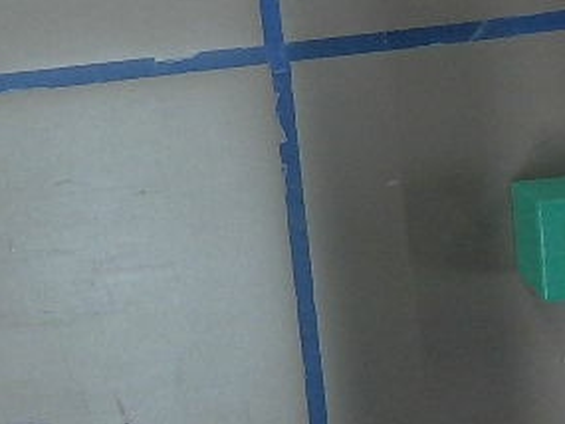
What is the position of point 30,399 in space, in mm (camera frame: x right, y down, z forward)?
(-135, 100, 503)

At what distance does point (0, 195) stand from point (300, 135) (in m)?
0.159

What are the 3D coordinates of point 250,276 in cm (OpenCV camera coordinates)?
(-1.7, 3.3, 48.8)

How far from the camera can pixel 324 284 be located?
0.490 metres

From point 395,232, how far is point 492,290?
0.196ft

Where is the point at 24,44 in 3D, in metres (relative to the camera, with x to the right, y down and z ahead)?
(-0.131, -0.085, 0.458)

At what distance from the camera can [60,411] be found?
504 mm

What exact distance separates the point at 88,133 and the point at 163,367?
0.131 metres

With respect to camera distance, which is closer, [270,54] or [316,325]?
[270,54]

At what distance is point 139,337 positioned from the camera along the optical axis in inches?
19.50

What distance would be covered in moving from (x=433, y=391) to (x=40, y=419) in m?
0.210

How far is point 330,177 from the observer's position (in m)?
0.477

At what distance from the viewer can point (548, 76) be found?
466 millimetres

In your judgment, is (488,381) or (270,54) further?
(488,381)

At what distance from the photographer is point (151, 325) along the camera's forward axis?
494 millimetres

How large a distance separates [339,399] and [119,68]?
0.690 feet

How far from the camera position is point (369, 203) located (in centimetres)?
48.0

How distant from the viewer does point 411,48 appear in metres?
0.462

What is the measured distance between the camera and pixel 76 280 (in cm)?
48.8

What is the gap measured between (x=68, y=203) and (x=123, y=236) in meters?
0.034
